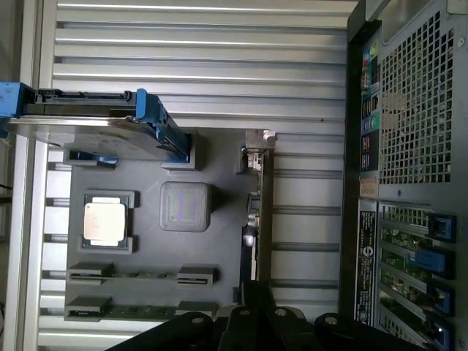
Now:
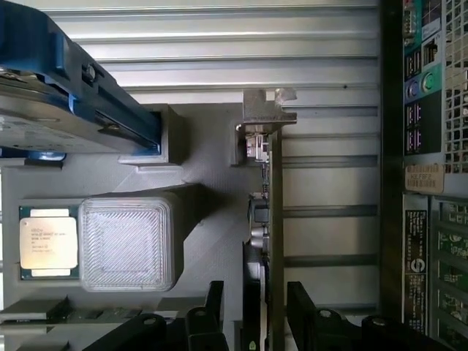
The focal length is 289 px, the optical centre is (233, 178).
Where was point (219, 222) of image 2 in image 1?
[226, 213]
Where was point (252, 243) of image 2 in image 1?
[248, 223]
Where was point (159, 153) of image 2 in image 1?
[188, 161]
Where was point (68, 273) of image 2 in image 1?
[116, 244]
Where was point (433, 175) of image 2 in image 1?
[373, 185]
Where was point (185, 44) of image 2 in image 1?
[207, 85]
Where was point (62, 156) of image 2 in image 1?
[115, 161]
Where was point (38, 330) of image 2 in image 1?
[94, 282]
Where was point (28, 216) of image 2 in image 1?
[91, 201]
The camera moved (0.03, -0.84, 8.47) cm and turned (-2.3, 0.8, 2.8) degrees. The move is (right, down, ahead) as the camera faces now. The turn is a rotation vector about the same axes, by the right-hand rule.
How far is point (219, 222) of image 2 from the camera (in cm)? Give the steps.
Same point in image 1: (226, 213)
Lens distortion: small
Without the rotation = (226, 213) rotated by (2.3, -0.8, -2.8) degrees = (223, 202)
Disparity in y = 202 - 222 = -20 px
Pixels from centre = 202 - 178 = 24 px
Depth = (focal length × move down - pixels from centre × move ahead) / disparity = (289 × (-0.84) - 24 × 8.47) / (-20) = (-242.76 - 203.28) / (-20) = -446.04 / (-20) = 22.3 cm
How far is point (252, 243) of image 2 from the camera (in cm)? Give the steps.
Same point in image 1: (248, 223)
Lens distortion: small
Without the rotation = (248, 223) rotated by (2.3, -0.8, -2.8) degrees = (246, 210)
Disparity in y = 210 - 243 = -33 px
Pixels from centre = 210 - 178 = 32 px
Depth = (focal length × move down - pixels from centre × move ahead) / disparity = (289 × (-0.84) - 32 × 8.47) / (-33) = (-242.76 - 271.04) / (-33) = -513.8 / (-33) = 15.6 cm
